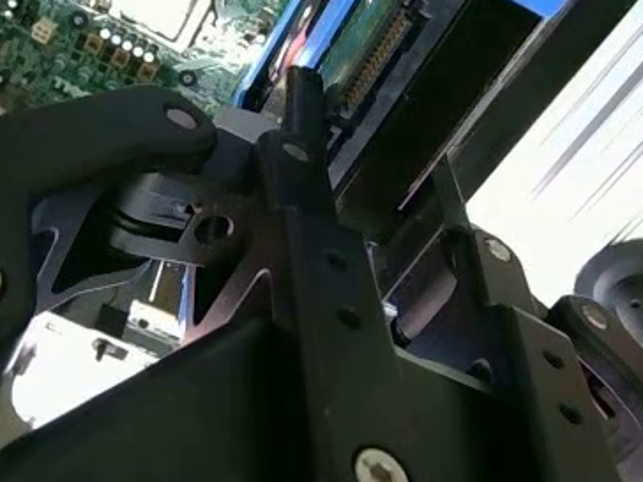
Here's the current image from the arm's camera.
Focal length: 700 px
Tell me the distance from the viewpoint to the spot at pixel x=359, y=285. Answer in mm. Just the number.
91
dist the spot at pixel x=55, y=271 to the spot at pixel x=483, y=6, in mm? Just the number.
80
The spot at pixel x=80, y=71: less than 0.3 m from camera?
no
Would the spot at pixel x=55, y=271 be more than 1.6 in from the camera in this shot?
yes
